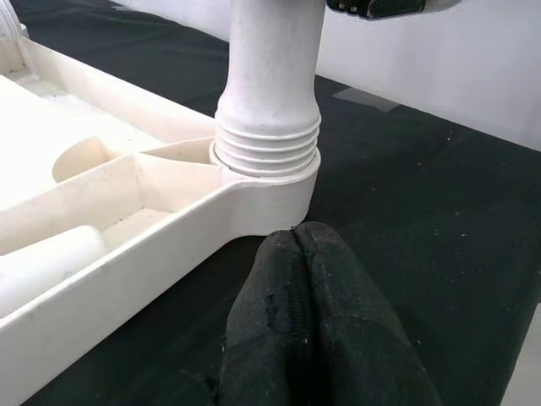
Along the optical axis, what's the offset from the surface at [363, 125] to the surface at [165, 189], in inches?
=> -5.5
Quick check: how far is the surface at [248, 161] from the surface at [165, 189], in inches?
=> 2.2
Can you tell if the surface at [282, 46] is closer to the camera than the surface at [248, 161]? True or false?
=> true
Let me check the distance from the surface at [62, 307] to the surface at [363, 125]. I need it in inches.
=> 11.6
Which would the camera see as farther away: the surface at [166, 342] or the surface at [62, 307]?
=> surface at [166, 342]
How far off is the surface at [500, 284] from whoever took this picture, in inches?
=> 7.7
